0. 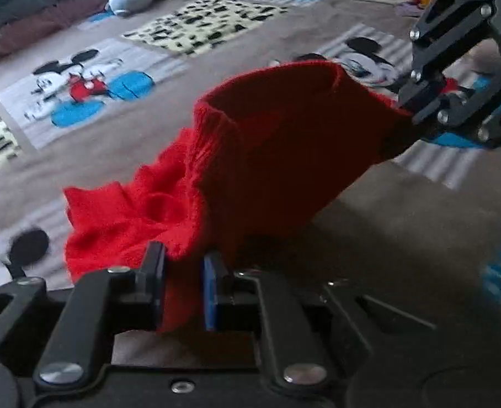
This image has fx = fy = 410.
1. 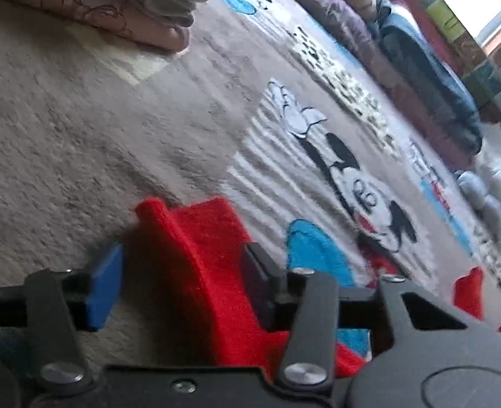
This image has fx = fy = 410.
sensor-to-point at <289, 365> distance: 6.8 centimeters
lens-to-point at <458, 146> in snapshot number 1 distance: 125.4 centimeters
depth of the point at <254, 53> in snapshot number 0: 66.8 centimeters
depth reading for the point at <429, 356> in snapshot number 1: 6.9 centimeters
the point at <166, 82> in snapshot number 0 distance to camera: 64.1 centimeters
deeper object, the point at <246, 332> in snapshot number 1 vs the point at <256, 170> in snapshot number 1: The point at <256, 170> in snapshot number 1
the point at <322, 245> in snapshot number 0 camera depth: 37.7 centimeters
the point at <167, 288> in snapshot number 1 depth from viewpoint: 16.5 centimeters
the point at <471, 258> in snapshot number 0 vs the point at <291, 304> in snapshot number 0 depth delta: 25.3 centimeters
